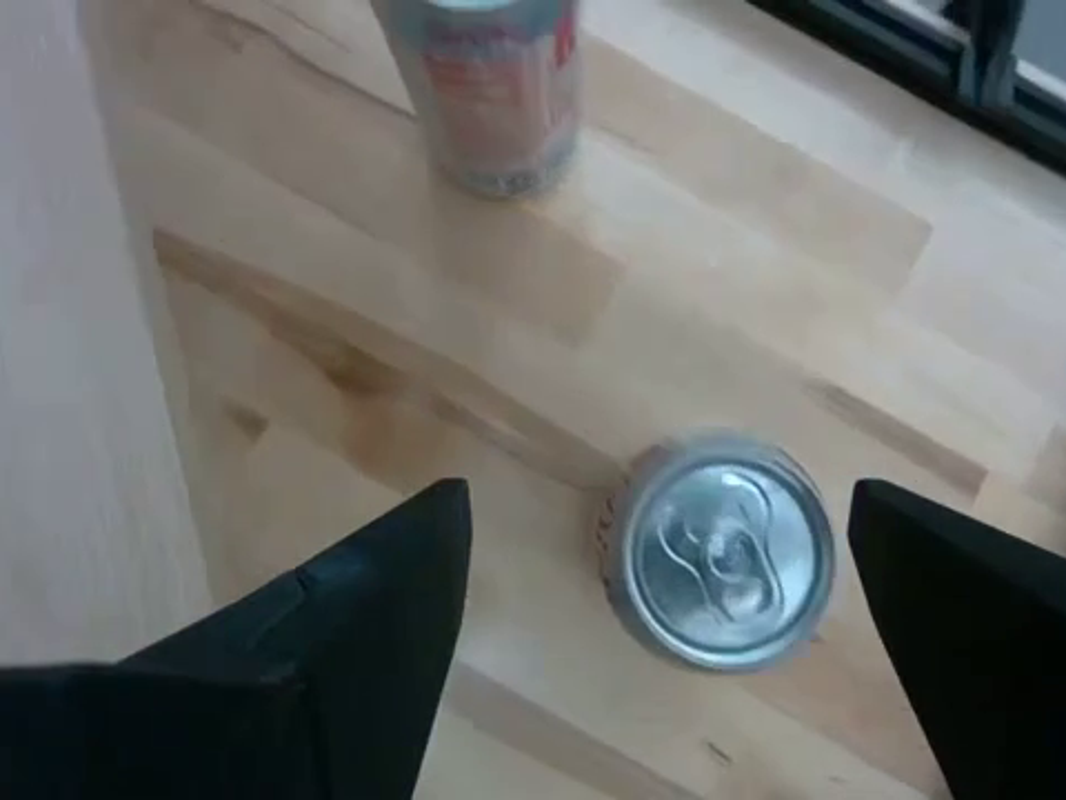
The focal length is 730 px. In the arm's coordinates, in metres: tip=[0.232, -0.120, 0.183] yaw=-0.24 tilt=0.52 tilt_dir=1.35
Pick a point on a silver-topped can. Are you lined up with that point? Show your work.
Silver-topped can: at (725, 552)
Spot straight below the gripper: (655, 512)
Error right in the image ≈ 0.017 m
Error up in the image ≈ -0.010 m
Image right, in the arm's axes = (cos(yaw), sin(yaw)) = (cos(-0.24), sin(-0.24)) = (0.971, -0.238)
Image up, in the arm's axes = (-sin(yaw), cos(yaw)) = (0.238, 0.971)
Move = error right * image right + error up * image up = 0.017 * (0.971, -0.238) + (-0.010) * (0.238, 0.971) = (0.014, -0.014) m
Target = tip + move = (0.232, -0.120) + (0.014, -0.014) = (0.246, -0.134) m
Length of the move = sqrt(0.014^2 + (-0.014)^2) = 0.01980 m
Lined up (within 0.02 m)? 0.01980 < 0.02, so yes
